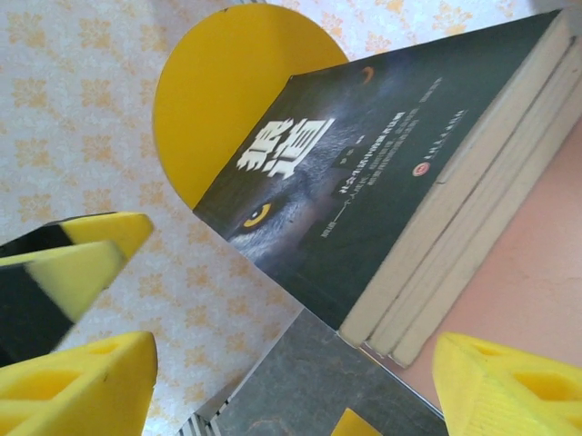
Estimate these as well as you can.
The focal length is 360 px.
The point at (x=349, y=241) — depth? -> 13.1 cm
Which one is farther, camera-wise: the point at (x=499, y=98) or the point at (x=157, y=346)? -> the point at (x=157, y=346)
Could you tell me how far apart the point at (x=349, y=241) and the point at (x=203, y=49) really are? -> 21.4 cm
